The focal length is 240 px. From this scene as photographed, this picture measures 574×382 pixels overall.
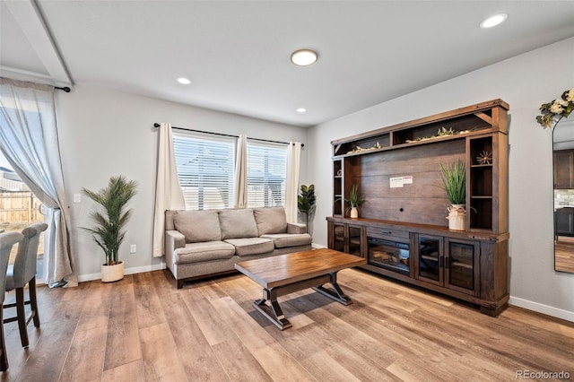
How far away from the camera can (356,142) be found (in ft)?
14.3

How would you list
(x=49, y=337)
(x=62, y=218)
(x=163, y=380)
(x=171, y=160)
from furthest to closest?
(x=171, y=160) → (x=62, y=218) → (x=49, y=337) → (x=163, y=380)

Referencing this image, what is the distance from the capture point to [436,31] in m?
2.22

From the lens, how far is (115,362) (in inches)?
69.4

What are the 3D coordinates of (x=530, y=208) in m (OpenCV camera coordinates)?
(2.51, 0.18, 2.53)

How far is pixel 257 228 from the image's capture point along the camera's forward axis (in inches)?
175

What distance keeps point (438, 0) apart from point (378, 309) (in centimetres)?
278

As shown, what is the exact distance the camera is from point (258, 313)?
2.50 metres

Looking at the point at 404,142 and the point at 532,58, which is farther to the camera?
the point at 404,142

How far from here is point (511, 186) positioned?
2639mm

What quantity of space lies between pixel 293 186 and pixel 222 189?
152 cm

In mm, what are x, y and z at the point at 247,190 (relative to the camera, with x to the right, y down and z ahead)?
(-763, -9, 4789)

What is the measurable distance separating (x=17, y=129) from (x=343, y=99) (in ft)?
14.1

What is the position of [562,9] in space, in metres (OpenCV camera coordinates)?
(2.21, -1.46, 1.96)

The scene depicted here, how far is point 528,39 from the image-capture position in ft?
7.65

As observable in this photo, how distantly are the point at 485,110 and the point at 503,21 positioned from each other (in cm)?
83

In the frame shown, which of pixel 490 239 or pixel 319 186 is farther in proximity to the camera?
pixel 319 186

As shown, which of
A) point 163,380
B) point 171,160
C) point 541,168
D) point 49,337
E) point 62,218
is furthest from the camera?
point 171,160

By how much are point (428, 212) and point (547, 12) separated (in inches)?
86.5

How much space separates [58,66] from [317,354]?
401 cm

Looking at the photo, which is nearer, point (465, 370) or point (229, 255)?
point (465, 370)

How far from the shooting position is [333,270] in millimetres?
2525

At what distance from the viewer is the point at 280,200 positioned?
5.27m
